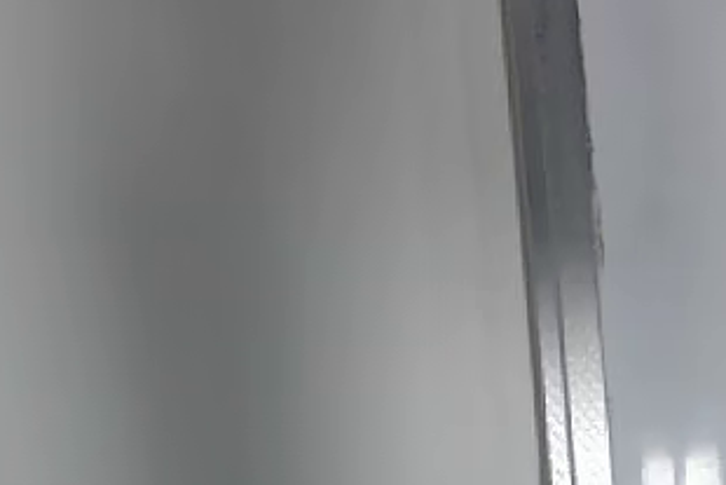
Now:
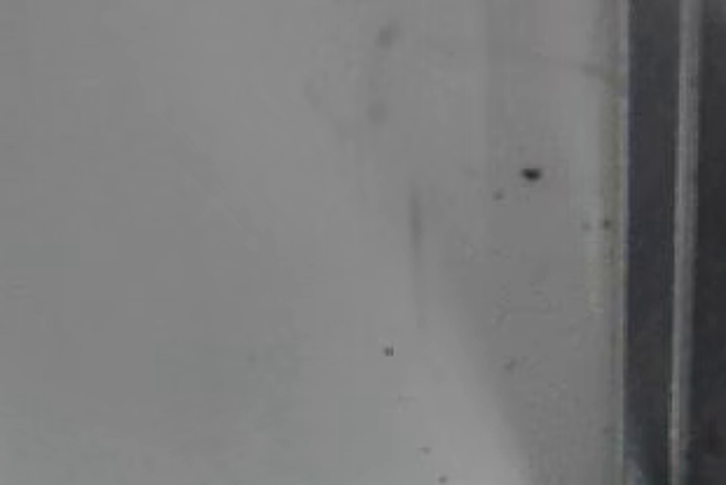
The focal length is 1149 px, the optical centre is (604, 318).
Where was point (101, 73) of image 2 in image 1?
out of view
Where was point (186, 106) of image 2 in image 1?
out of view
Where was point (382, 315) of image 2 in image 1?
out of view
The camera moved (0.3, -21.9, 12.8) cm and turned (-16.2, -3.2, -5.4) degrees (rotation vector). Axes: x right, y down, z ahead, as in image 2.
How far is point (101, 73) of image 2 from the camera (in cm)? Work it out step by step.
In image 1: out of view, so can't triangulate
Depth by eye ≈ 10.6 cm
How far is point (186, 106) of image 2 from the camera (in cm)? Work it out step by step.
In image 1: out of view, so can't triangulate
Depth by eye ≈ 10.7 cm
